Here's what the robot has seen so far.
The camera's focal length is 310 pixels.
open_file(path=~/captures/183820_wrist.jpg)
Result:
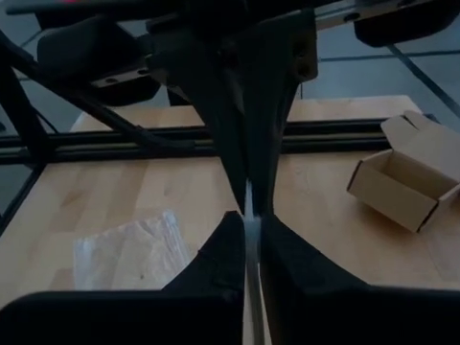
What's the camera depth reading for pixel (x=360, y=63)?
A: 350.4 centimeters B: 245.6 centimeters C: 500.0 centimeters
B: 245.6 centimeters

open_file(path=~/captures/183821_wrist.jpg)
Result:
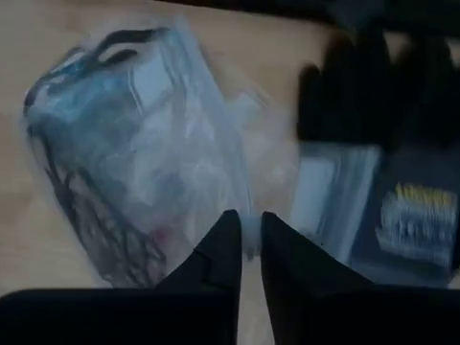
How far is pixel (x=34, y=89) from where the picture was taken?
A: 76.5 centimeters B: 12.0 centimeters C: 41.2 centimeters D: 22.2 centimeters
D: 22.2 centimeters

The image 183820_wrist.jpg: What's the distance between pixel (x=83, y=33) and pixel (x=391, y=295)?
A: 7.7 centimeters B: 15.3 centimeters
B: 15.3 centimeters

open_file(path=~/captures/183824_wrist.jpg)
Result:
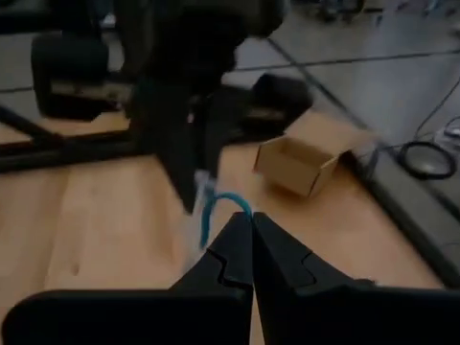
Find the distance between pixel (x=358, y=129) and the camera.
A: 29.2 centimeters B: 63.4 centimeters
B: 63.4 centimeters

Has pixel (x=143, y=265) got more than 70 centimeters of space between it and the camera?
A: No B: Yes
A: No

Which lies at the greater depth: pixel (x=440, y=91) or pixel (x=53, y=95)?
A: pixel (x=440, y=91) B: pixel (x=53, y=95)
A: pixel (x=440, y=91)

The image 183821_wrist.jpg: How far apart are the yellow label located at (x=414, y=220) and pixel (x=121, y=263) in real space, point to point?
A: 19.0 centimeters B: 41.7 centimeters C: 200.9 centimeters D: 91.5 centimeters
A: 19.0 centimeters

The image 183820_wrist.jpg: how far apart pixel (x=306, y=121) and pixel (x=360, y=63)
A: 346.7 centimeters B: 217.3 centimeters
B: 217.3 centimeters

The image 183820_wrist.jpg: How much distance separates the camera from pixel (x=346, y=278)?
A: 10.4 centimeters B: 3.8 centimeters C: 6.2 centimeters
C: 6.2 centimeters

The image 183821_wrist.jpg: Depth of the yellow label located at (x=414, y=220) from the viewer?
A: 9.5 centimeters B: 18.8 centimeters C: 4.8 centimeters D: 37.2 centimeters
B: 18.8 centimeters

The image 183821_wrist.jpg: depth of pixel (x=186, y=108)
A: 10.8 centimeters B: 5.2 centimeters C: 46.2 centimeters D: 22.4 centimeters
D: 22.4 centimeters

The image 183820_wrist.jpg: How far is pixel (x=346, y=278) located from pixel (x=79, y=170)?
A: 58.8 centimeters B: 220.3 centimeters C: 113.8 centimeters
A: 58.8 centimeters

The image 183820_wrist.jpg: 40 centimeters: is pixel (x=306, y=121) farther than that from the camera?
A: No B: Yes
B: Yes

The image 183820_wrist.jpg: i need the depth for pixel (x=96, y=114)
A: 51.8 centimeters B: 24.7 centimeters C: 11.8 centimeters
A: 51.8 centimeters

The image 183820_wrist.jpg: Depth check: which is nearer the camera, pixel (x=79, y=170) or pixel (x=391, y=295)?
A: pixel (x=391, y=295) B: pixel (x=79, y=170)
A: pixel (x=391, y=295)

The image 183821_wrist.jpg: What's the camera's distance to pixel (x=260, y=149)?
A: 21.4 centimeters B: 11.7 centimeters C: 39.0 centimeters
A: 21.4 centimeters

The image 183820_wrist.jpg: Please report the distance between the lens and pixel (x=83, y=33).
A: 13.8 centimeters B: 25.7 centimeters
A: 13.8 centimeters

